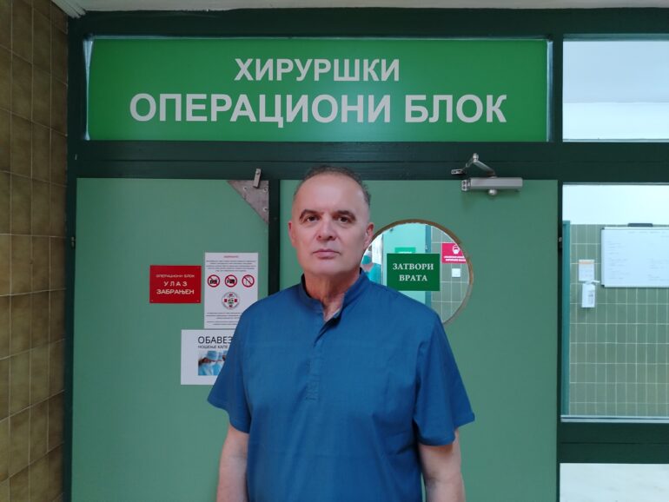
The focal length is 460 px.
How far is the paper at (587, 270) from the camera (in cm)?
466.7
